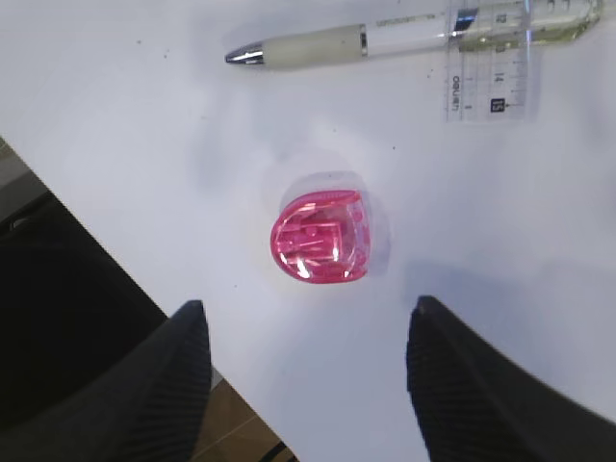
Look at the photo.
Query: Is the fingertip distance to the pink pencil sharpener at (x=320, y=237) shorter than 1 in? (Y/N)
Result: N
